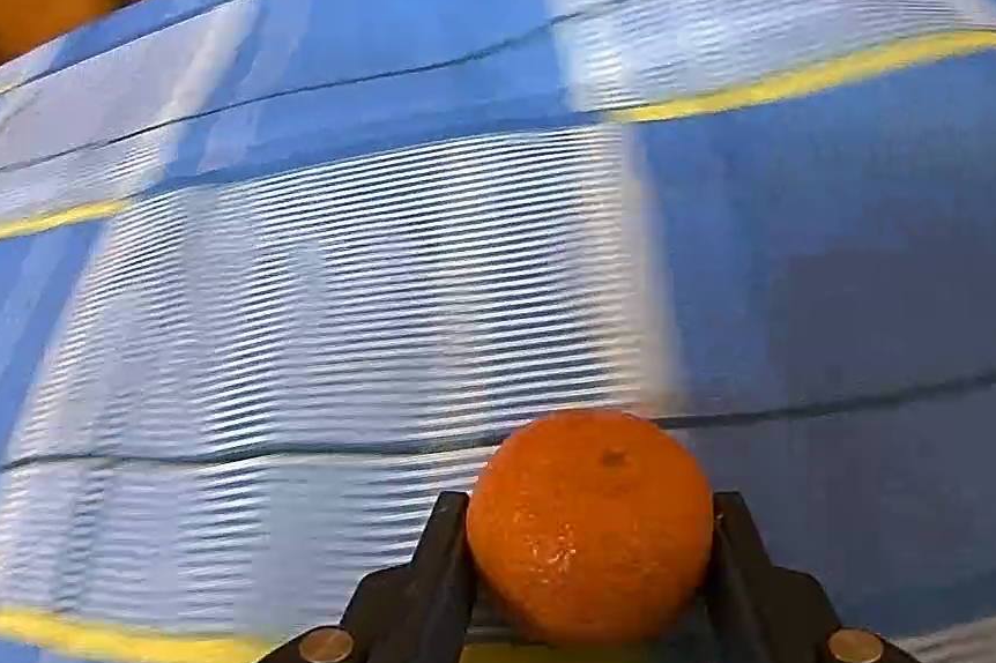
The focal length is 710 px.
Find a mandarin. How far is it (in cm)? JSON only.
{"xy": [593, 507], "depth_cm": 9.6}
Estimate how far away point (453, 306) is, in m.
0.169
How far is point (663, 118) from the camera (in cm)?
20.8
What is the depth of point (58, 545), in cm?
13.3
